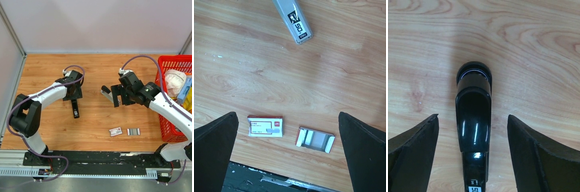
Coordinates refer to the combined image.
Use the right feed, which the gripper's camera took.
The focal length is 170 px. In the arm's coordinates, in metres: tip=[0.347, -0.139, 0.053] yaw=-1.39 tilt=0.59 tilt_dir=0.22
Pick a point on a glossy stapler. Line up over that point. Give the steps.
Glossy stapler: pixel (473, 100)
Where the gripper would land: (472, 117)
Gap right in the picture ≈ 0.001 m
Gap up in the picture ≈ 0.022 m
Picture right, in the arm's axes = (cos(yaw), sin(yaw)) = (cos(-1.39), sin(-1.39)) = (0.180, -0.984)
Picture up, in the arm's axes = (-sin(yaw), cos(yaw)) = (0.984, 0.180)
Move = gap right * picture right + gap up * picture up = 0.001 * (0.180, -0.984) + 0.022 * (0.984, 0.180) = (0.022, 0.003) m
New position = tip + move = (0.347, -0.139) + (0.022, 0.003) = (0.369, -0.136) m
Distance to move = sqrt(0.022^2 + 0.003^2) = 0.022 m
Lined up before the move (within 0.02 m)? 0.022 >= 0.02, so no
